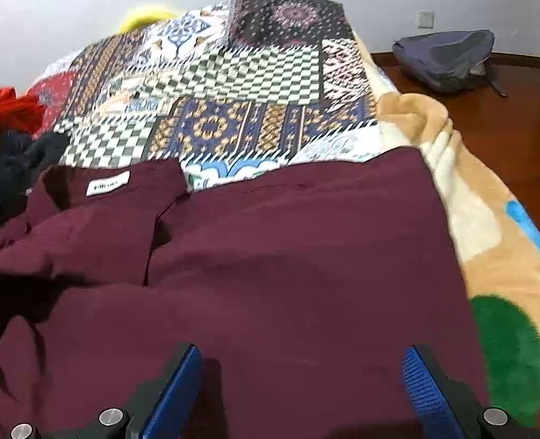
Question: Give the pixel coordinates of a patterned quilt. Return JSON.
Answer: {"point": [229, 86]}

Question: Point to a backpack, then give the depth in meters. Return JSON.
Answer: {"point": [446, 55], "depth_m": 1.13}

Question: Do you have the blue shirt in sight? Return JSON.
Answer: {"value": false}

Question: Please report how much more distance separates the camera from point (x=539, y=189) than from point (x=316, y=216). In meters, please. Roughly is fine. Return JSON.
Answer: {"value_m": 0.68}

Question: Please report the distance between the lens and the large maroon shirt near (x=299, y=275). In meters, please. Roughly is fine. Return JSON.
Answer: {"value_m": 0.15}

